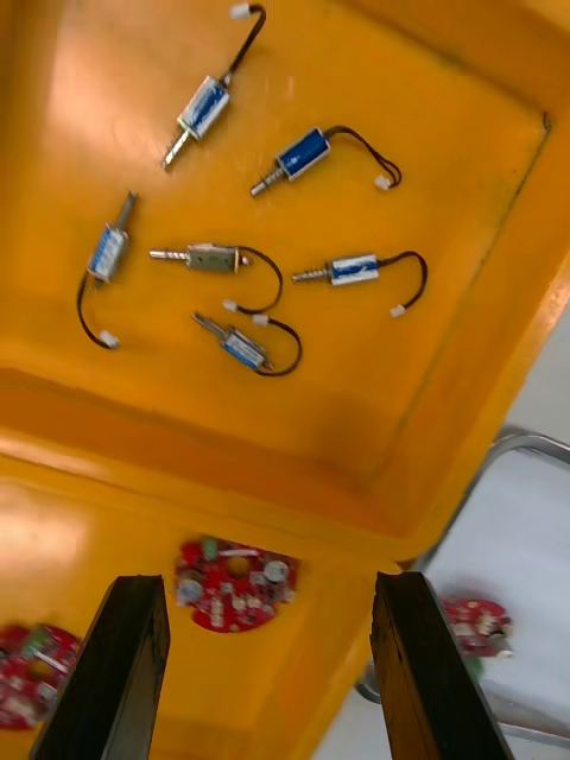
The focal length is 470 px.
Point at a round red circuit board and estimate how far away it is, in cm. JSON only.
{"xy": [222, 587], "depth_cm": 34.8}
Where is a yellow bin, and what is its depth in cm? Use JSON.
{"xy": [374, 439], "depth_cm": 34.0}
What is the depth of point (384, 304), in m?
0.31
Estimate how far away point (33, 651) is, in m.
0.35
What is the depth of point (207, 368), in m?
0.31
